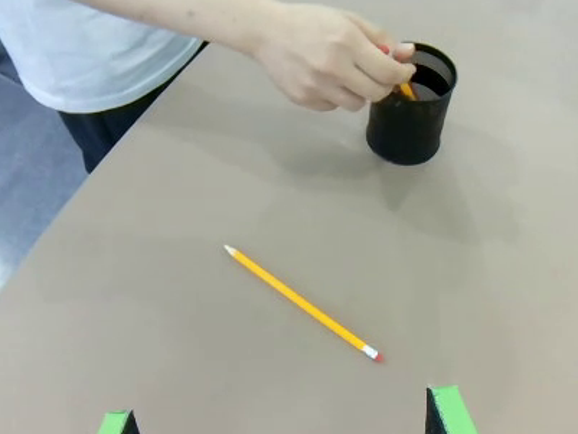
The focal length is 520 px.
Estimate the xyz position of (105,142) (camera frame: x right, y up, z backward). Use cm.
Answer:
(-30.5, 13.0, -83.6)

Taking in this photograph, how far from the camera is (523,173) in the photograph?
1.751ft

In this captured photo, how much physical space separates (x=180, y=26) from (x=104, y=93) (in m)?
0.32

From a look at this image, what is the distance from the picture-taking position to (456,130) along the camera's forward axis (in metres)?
0.57

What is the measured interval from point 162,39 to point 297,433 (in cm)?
56.9

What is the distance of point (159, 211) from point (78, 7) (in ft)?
0.99

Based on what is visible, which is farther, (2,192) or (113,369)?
(2,192)

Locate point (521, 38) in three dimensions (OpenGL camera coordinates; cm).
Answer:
(31.9, 25.3, -64.9)

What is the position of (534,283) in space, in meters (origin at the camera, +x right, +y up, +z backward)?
(0.239, -0.060, -0.469)

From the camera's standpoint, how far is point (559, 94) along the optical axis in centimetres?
59.3

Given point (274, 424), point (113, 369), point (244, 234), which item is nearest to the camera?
point (274, 424)

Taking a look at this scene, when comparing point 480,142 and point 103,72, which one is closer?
point 480,142

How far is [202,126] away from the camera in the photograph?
0.59m

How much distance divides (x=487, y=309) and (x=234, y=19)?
346mm

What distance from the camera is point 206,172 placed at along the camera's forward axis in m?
0.56

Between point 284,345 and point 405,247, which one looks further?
point 405,247

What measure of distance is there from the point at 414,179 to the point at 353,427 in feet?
0.85

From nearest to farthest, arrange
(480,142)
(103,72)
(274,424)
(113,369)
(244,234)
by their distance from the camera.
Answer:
(274,424), (113,369), (244,234), (480,142), (103,72)

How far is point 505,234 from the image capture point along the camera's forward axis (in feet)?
1.63

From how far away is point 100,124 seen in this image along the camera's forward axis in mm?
797

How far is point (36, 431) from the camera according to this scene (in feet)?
1.38

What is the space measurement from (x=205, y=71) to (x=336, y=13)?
26.4 cm

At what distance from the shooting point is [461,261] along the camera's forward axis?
1.594ft
